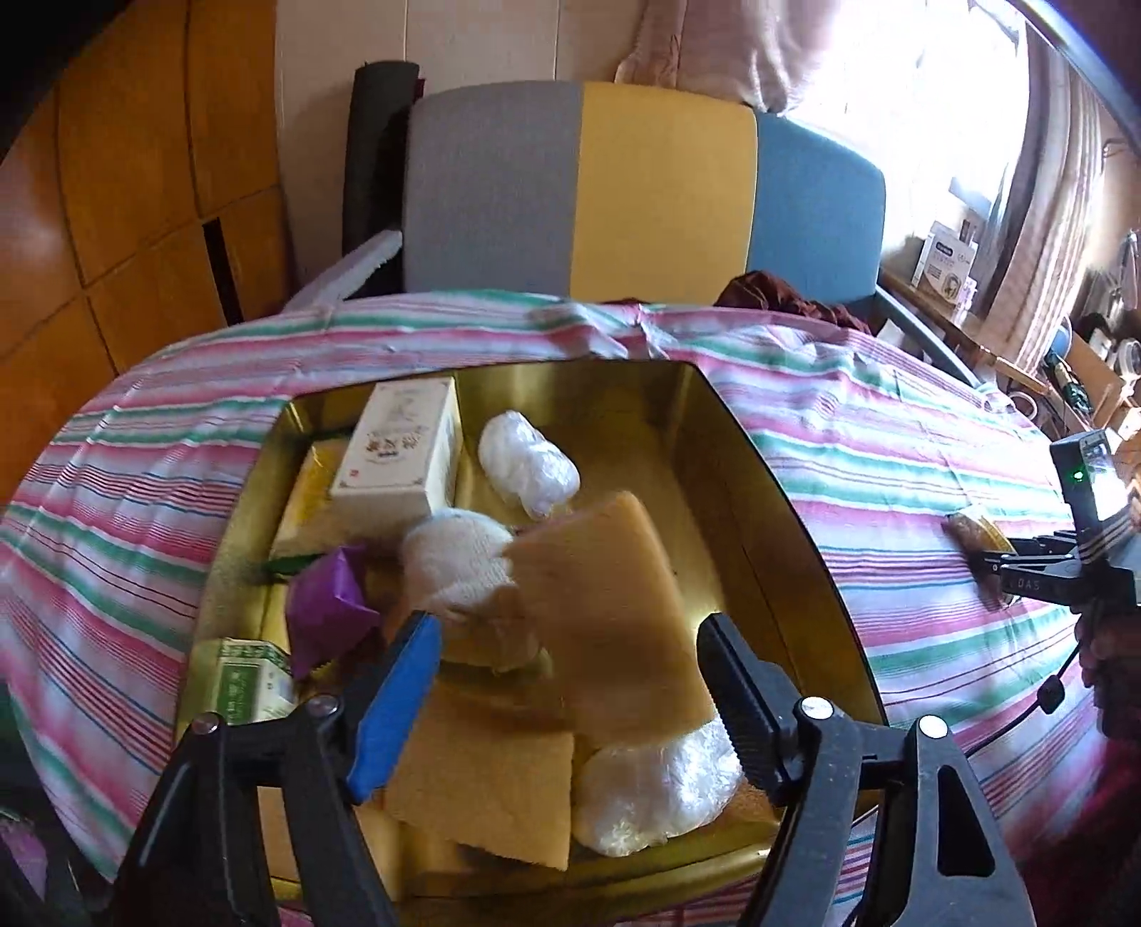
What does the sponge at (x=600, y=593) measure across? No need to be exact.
4 centimetres.
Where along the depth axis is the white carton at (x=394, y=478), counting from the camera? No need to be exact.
20 centimetres.
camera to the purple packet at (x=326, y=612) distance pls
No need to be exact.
16 centimetres.
